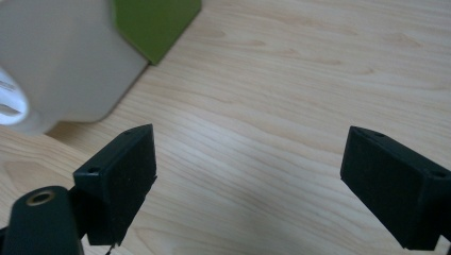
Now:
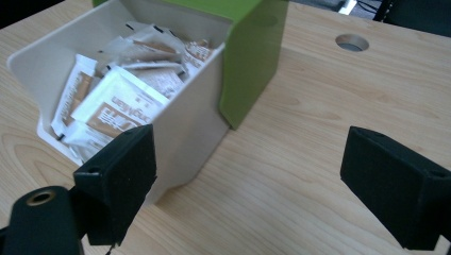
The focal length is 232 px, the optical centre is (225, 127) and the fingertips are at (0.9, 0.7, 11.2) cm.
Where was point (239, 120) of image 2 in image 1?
[160, 55]
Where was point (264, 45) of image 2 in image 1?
out of view
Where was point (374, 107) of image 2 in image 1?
[299, 31]
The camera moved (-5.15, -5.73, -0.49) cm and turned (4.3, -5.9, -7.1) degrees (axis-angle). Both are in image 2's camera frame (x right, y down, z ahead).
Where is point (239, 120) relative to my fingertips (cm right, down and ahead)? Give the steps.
In image 1: (160, 55)
Lens distortion: small
Corrected for the turn = (160, 55) rotated by (-4.3, 5.9, 7.1) degrees = (194, 69)
Disparity in y = 69 - 120 = -51 px
Pixels from centre = 69 - 127 = -58 px
Depth = (focal length · move down - pixels from centre · move ahead) / disparity = (232 · (-5.73) - (-58) · (-0.49)) / (-51) = (-1329.36 - 28.42) / (-51) = -1357.78 / (-51) = 26.6 cm
Right of the camera = (x - centre x) · depth / focal length = (239 - 225) · 26.6 / 232 = 1.6 cm
Down from the camera = (y - centre y) · depth / focal length = (120 - 127) · 26.6 / 232 = -0.8 cm
Offset = (right, down, depth) - fingertips = (1.6, -0.8, 26.6) - (0.9, 0.7, 11.2) = (0.7, -1.5, 15.4) cm
Would closing now pinch that exact spot? no
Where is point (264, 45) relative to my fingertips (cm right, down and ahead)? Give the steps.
In image 1: out of view, so can't triangulate
Depth ≈ 23.0 cm
Right of the camera = (x - centre x) · depth / focal length = (264 - 225) · 23.0 / 232 = 3.9 cm
Down from the camera = (y - centre y) · depth / focal length = (45 - 127) · 23.0 / 232 = -8.1 cm
Offset = (right, down, depth) - fingertips = (3.9, -8.1, 23.0) - (0.9, 0.7, 11.2) = (3.0, -8.8, 11.8) cm
Would closing now pinch that exact spot? no
